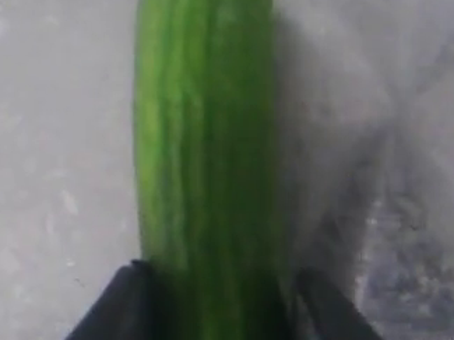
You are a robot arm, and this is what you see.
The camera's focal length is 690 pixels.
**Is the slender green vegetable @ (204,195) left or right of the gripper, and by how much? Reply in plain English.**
The side-to-side move that centers the gripper on the slender green vegetable @ (204,195) is 0.3 cm to the left.

